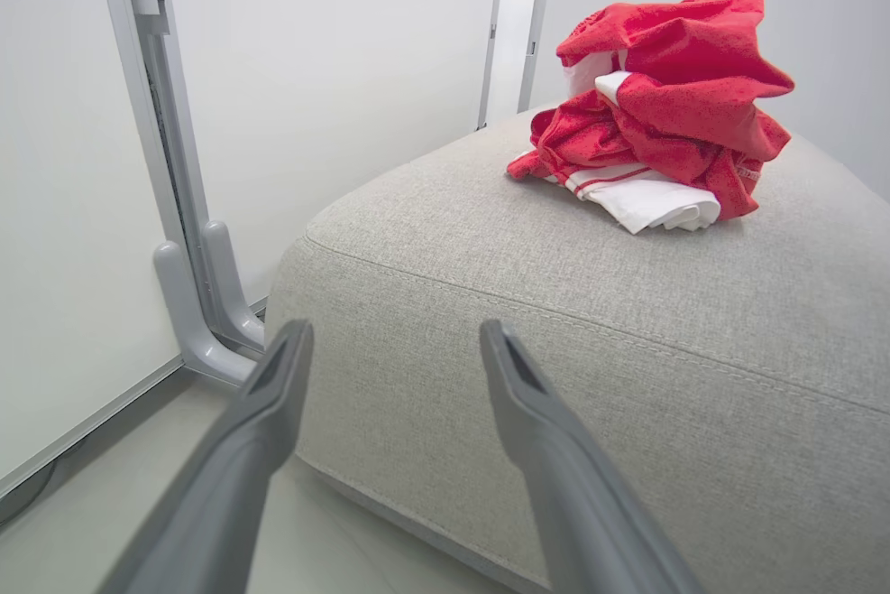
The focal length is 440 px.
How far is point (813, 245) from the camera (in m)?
0.29
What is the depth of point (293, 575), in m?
0.45
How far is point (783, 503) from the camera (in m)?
0.22
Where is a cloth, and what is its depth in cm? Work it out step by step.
Pixel: (668, 69)
Opposite edges: (558, 52), (782, 147)
Size in the image = √((782 - 558)² + (147 - 52)²) = 243 px
Actual size ≈ 16.9 cm
Depth = focal length · actual size / size in the image = 440 · 16.9 / 243 = 30.6 cm
